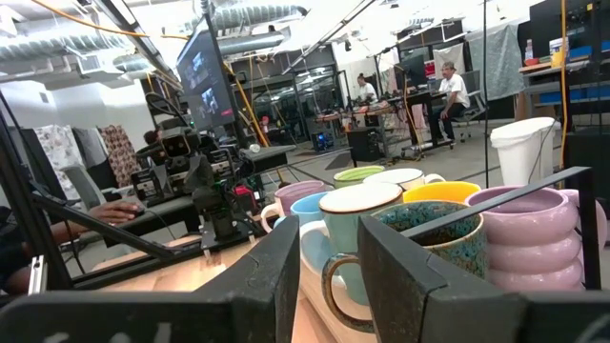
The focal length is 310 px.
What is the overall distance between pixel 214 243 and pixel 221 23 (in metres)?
4.354

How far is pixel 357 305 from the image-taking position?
1.158 ft

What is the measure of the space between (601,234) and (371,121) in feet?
15.089

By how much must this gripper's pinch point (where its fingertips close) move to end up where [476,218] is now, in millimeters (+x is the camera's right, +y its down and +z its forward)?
(133, 18, 146)

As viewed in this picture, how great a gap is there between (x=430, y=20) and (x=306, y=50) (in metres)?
2.100

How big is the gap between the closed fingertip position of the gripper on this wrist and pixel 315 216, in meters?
0.296

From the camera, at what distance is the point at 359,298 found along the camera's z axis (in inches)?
13.94

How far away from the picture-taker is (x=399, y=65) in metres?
4.310

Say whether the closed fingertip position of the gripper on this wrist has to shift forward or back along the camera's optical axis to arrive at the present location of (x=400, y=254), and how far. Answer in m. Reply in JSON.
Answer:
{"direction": "back", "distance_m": 0.034}

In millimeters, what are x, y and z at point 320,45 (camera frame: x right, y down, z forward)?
(307, -2177, 5248)

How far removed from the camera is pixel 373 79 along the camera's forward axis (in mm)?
5134

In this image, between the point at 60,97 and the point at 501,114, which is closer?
the point at 60,97

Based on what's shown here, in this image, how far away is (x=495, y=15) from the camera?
4.714 metres

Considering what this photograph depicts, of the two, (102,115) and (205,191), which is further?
(102,115)

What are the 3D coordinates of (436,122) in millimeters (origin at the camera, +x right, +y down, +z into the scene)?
(1859, -717, 4316)

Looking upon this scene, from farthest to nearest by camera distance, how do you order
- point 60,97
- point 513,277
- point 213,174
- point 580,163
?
point 60,97 → point 580,163 → point 213,174 → point 513,277

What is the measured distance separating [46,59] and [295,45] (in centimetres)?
359.1

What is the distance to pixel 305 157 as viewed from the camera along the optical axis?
5.092 meters

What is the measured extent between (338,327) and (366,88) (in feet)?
16.662

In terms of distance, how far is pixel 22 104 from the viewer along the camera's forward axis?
4.025 meters

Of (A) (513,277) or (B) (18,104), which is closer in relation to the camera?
(A) (513,277)

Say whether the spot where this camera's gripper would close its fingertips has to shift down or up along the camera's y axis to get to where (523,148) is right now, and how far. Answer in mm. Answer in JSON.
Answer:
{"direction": "up", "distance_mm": 206}

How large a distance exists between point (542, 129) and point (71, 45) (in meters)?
5.187

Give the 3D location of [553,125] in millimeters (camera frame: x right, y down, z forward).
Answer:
(1839, -357, 2256)

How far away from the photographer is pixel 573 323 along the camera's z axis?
0.037m

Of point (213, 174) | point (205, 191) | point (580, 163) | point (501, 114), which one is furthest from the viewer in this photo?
point (501, 114)

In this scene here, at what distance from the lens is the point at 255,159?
1.196 meters
